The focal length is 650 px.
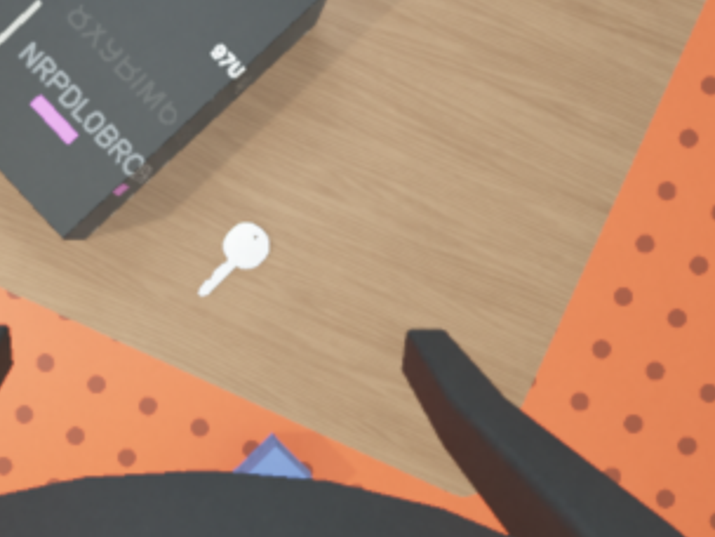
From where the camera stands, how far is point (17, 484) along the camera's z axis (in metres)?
0.394

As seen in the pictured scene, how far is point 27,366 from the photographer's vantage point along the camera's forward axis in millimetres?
393

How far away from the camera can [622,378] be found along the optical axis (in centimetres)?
47.7

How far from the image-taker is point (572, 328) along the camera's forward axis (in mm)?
469

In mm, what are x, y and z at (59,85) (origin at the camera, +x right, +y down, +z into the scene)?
(-166, -102, 334)

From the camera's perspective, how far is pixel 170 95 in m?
0.348

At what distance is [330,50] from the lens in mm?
429

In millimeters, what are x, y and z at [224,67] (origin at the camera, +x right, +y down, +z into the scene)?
(-76, -112, 354)

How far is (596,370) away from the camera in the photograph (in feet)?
1.552

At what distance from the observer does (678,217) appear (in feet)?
1.579
